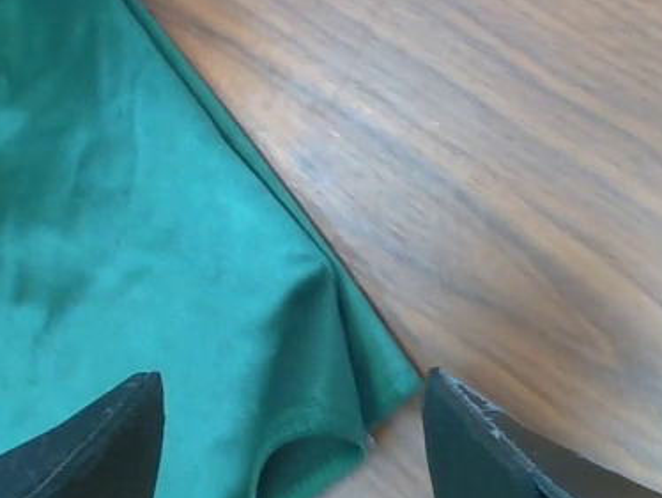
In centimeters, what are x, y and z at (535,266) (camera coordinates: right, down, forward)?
(6.3, 0.6, 21.9)

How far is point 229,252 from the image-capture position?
0.810ft

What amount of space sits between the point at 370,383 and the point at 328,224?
5.6 centimetres

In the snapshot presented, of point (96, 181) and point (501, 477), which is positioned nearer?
point (501, 477)

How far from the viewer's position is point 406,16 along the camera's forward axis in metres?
0.239

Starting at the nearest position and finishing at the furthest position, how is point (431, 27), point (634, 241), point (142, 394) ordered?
point (142, 394) → point (634, 241) → point (431, 27)

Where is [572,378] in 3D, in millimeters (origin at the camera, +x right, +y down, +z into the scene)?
(73, 39, 212)

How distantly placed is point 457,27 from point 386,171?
2.01 inches

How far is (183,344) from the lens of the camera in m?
0.249

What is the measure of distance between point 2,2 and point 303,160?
0.149 m

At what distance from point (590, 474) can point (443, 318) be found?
135 mm

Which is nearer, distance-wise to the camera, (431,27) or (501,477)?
(501,477)

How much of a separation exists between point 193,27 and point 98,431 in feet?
0.637

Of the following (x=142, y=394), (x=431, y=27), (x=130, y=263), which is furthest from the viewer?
(x=130, y=263)

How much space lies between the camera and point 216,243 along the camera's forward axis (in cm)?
24.9

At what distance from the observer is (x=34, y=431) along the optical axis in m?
0.265

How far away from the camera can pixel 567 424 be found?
0.211 meters

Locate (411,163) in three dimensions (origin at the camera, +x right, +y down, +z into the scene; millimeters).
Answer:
(26, -28, 233)

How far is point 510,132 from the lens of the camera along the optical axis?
0.225 metres

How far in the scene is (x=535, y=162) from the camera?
0.728 feet

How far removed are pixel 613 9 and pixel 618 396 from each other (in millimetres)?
116

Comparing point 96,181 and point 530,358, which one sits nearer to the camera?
point 530,358

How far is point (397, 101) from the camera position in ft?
0.777
